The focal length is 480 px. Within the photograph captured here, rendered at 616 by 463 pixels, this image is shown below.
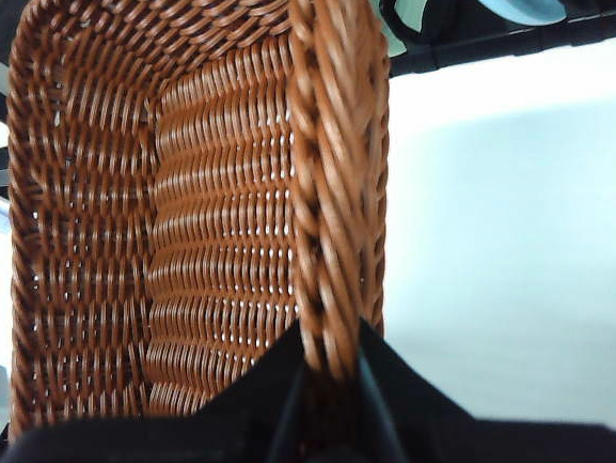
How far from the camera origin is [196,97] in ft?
0.782

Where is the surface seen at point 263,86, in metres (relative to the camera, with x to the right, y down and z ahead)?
(-0.019, -0.063, 0.209)

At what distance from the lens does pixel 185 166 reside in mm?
242

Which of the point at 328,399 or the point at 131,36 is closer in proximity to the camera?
the point at 328,399

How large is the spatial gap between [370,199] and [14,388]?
0.610 feet

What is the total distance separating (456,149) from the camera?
0.424 meters

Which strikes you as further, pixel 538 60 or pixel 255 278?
pixel 538 60

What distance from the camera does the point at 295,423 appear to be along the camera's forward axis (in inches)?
3.93

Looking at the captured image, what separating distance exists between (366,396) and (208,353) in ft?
0.429

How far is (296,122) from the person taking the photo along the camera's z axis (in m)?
0.112

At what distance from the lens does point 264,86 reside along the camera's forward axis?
209 mm

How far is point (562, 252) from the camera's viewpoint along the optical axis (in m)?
0.327

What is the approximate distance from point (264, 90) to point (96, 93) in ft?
0.301

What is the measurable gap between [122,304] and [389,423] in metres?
0.197

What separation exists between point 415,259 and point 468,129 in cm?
13.1

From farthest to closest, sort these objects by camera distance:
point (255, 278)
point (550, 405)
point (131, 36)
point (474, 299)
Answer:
point (474, 299) → point (550, 405) → point (131, 36) → point (255, 278)

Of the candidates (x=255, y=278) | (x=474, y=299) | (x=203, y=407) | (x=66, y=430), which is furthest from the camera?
(x=474, y=299)

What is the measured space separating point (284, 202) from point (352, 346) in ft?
0.322

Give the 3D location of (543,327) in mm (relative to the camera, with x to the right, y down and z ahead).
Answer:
(155, 63, 312)

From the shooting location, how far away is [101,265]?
0.795 feet

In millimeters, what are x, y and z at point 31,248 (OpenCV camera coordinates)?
(-124, 8, 224)

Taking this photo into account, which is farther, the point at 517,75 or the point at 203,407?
the point at 517,75

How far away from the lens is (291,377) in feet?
0.309
